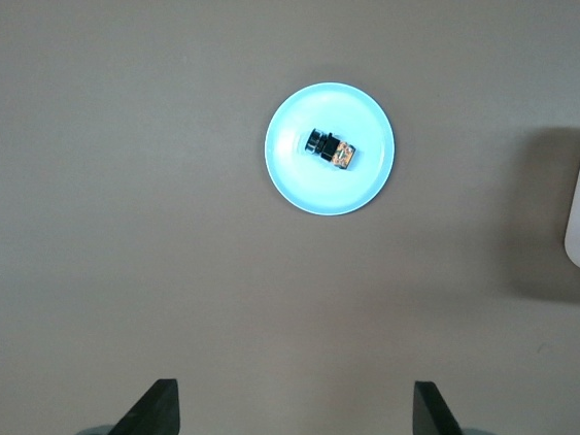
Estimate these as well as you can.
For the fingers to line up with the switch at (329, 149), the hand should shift 0.020 m to the right.
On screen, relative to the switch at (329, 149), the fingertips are lower.
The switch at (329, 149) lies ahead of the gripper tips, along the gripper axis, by 0.407 m.
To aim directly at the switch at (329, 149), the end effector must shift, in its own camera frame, up.
